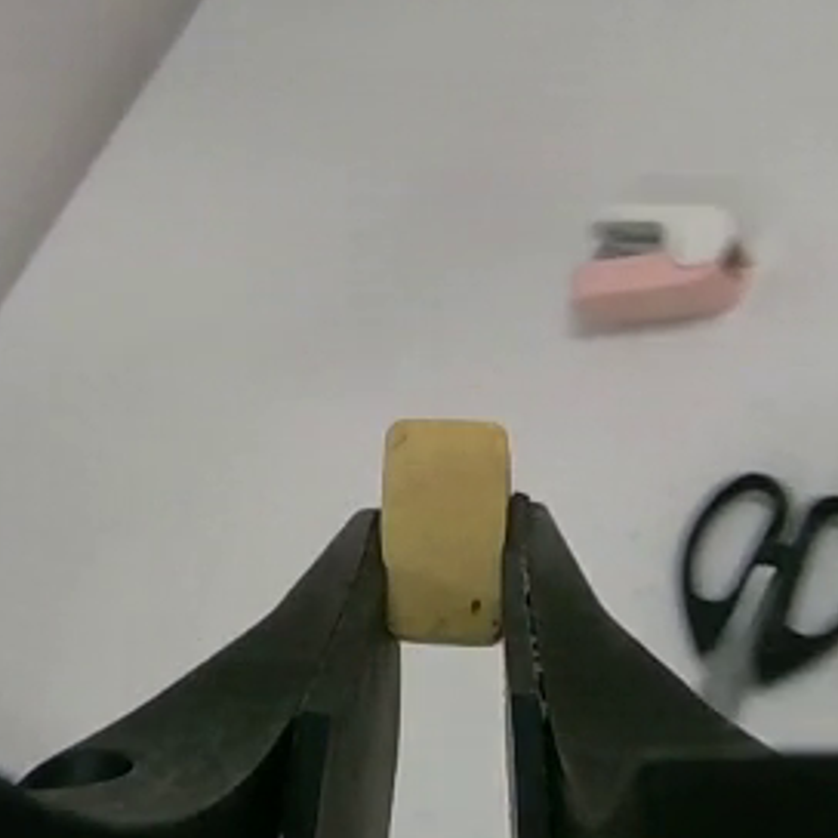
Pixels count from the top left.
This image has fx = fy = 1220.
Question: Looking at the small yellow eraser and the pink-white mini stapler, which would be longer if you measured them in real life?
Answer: The pink-white mini stapler

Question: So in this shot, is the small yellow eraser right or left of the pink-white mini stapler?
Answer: Left

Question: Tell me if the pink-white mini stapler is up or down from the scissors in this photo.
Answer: Up

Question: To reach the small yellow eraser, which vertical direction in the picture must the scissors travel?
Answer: Up

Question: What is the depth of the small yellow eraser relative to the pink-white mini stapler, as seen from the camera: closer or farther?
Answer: Closer

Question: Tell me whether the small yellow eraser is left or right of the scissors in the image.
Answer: Left

